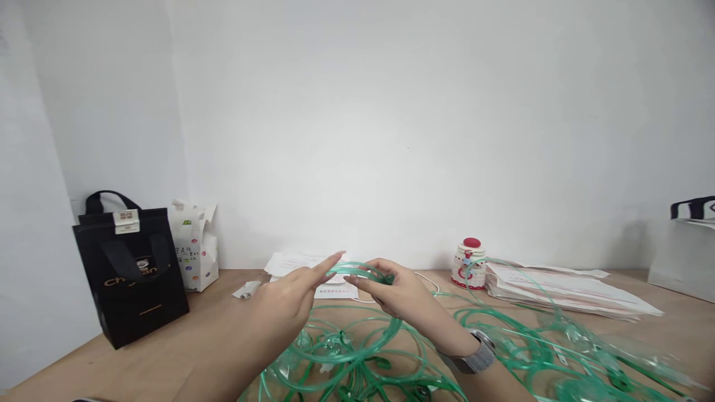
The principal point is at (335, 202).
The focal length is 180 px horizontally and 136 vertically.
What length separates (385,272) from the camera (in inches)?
9.04

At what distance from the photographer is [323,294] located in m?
0.463

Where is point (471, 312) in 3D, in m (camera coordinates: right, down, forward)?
(0.315, 0.337, 0.406)

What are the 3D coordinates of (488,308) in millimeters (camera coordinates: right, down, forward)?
(369, 336, 421)

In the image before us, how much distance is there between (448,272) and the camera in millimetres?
610

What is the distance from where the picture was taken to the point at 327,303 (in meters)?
0.441

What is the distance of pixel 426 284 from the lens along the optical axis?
1.720 feet

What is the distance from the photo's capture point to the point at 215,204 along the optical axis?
0.581 meters

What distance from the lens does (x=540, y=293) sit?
1.391 ft

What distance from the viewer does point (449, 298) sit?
0.466 meters

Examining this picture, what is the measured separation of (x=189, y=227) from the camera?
1.611 feet

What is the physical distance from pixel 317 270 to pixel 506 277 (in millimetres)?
566

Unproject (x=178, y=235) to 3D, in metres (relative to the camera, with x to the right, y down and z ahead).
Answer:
(-0.429, 0.120, 0.482)

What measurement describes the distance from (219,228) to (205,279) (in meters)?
0.201

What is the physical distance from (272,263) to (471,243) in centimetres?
57.1
